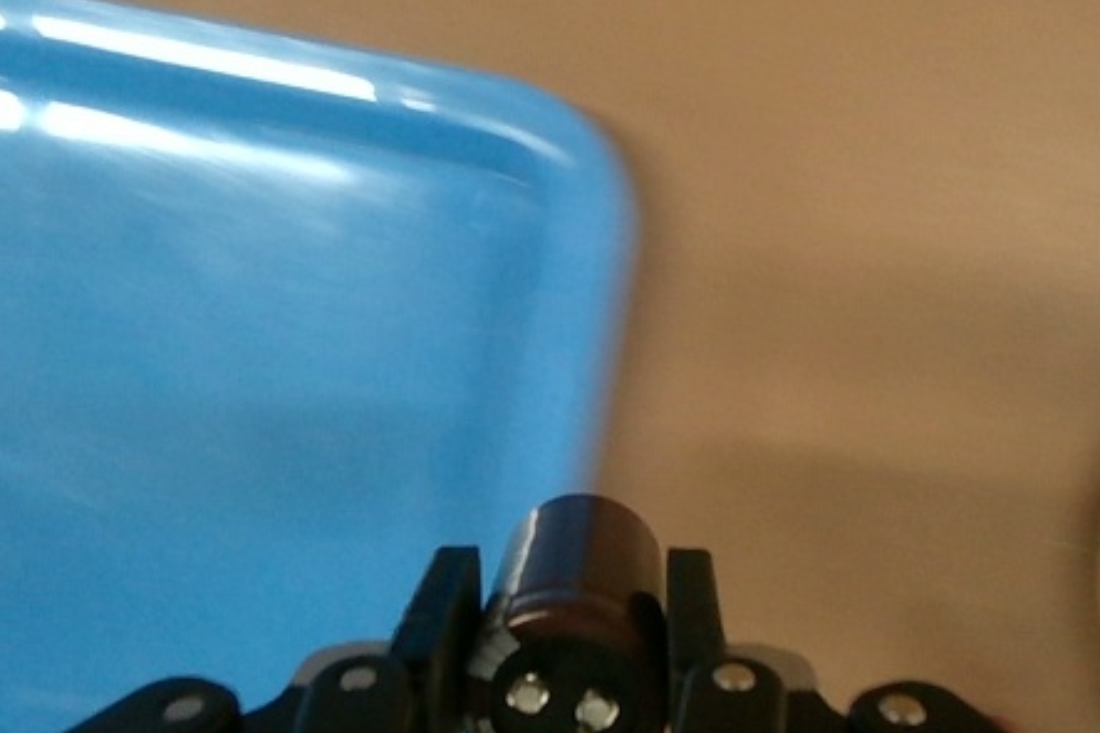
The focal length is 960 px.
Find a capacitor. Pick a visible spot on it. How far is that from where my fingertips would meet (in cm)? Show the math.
Where the fingertips would meet: at (569, 638), depth: about 16.4 cm
Capacitor: at (563, 692), depth: about 12.9 cm
Ahead = object depth - fingertip depth = 12.9 - 16.4 = -3.5 cm
Right of the fingertips: about 0.1 cm
Down from the fingertips: about -0.6 cm
Distance = sqrt(ahead^2 + right^2 + down^2) = sqrt((-3.5)^2 + 0.1^2 + (-0.6)^2) = 3.6 cm
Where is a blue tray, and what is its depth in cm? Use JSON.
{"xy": [221, 320], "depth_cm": 27.3}
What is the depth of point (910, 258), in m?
0.277
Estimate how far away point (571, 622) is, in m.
0.129
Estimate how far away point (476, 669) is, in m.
0.131
